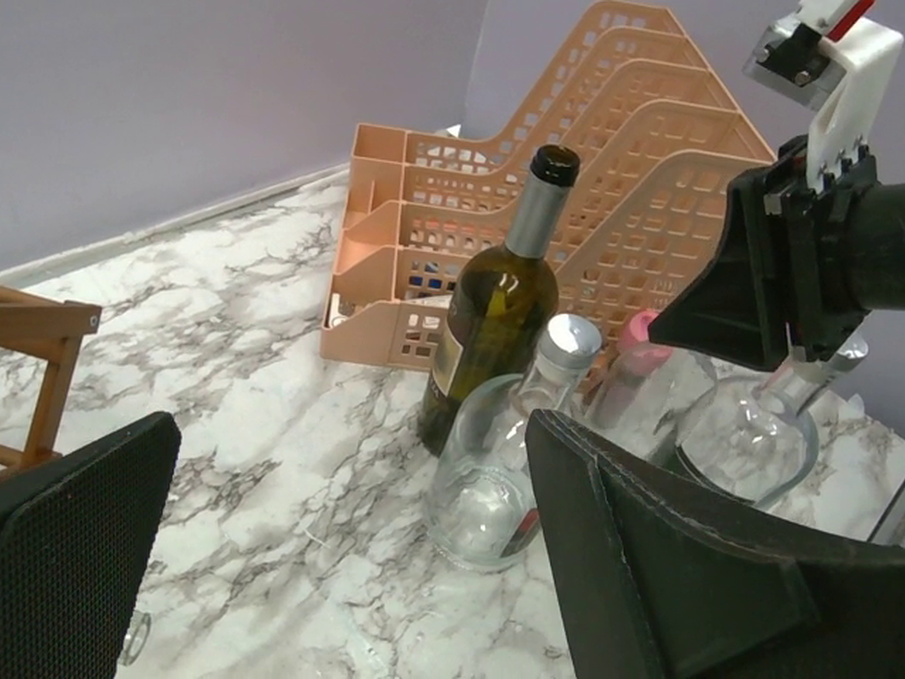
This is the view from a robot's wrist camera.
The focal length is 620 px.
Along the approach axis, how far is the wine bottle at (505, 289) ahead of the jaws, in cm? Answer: 21.4
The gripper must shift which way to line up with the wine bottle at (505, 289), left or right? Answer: right
